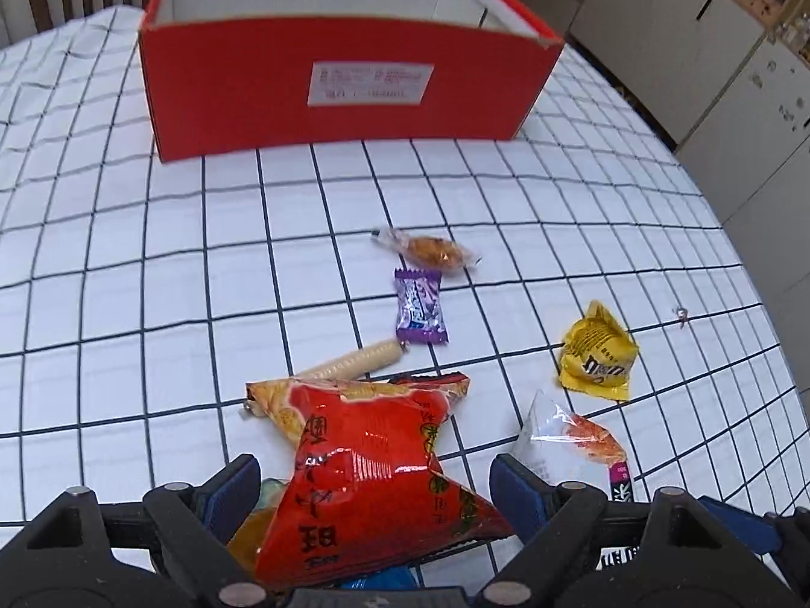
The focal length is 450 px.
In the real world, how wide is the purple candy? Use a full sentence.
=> The purple candy measures 23 mm across.
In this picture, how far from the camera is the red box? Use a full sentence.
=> In this image, the depth of the red box is roughly 233 mm.
